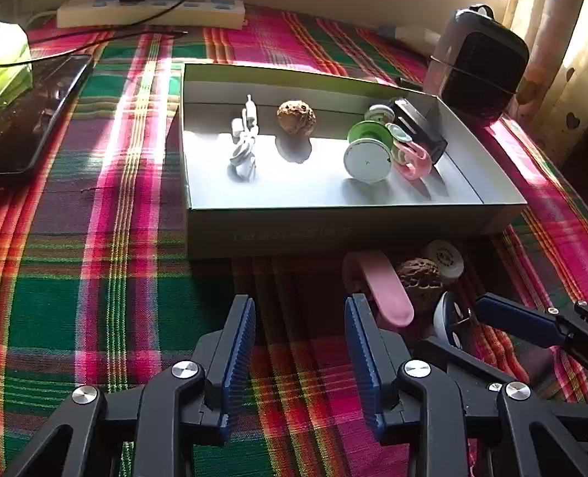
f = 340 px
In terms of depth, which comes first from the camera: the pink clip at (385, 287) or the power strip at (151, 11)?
pink clip

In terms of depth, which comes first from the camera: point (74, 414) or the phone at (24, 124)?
point (74, 414)

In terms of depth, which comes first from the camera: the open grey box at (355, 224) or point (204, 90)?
open grey box at (355, 224)

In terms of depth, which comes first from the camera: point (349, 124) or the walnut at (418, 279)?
walnut at (418, 279)

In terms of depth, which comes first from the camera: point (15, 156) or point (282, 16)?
point (15, 156)

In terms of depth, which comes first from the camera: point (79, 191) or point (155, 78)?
point (79, 191)

